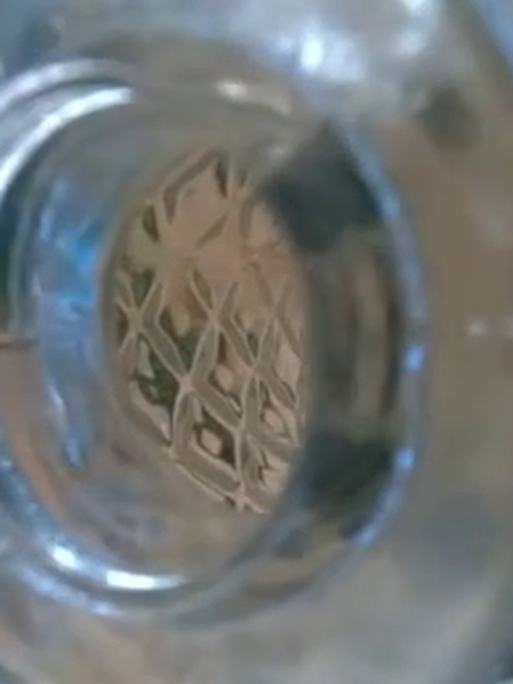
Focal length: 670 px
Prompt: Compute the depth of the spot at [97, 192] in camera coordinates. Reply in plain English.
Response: Close to 173 millimeters.

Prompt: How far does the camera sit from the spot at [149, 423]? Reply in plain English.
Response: About 189 millimeters from the camera.

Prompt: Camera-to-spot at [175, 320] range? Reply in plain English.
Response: 181 millimeters.

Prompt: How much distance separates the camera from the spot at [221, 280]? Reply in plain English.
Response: Depth: 173 millimeters.

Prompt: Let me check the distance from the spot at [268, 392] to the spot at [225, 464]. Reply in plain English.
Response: approx 24 millimeters

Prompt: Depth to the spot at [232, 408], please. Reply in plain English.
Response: 183 millimeters or so.

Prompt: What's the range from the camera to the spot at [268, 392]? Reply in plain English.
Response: The depth is 179 millimeters.

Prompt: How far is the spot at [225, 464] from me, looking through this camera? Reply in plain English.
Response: About 185 millimeters.

